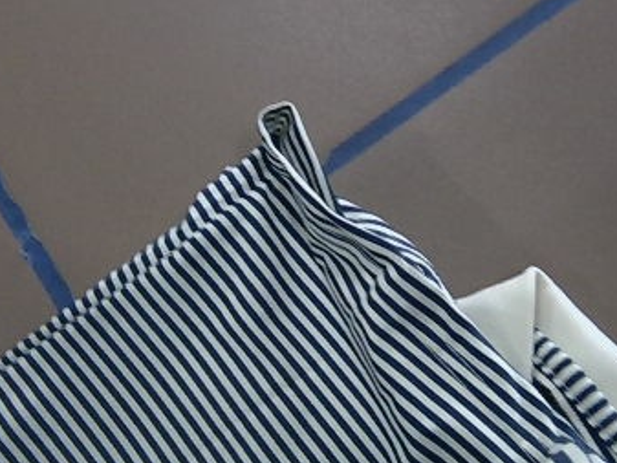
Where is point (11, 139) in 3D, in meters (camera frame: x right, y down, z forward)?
(-0.144, -0.044, 0.429)

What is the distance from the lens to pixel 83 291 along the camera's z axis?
0.39 metres

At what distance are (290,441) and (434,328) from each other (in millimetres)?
74

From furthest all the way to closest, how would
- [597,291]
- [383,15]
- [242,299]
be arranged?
1. [383,15]
2. [242,299]
3. [597,291]

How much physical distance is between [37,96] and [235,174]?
12.3cm

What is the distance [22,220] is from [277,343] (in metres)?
0.14

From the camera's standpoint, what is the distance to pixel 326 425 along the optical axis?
13.12 inches

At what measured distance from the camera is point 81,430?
0.36 m

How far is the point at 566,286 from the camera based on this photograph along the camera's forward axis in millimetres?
339

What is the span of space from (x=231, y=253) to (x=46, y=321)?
93 millimetres

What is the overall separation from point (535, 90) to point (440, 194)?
0.208 ft

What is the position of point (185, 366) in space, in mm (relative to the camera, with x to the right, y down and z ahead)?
(-52, 58, 360)

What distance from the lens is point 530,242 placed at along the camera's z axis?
1.142 feet

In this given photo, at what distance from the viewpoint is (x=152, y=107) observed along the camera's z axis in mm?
416

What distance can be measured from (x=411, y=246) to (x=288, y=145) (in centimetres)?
7.3

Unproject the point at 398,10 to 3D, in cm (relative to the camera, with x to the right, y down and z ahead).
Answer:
(4.2, -10.3, 40.1)

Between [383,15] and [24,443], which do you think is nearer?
[24,443]

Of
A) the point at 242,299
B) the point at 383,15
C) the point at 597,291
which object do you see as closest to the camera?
the point at 597,291

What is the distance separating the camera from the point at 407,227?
1.187 ft

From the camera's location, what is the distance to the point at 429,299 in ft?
1.09

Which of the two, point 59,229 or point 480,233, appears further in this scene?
point 59,229

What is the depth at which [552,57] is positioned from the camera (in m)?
0.38

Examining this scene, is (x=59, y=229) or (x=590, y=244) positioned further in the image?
(x=59, y=229)
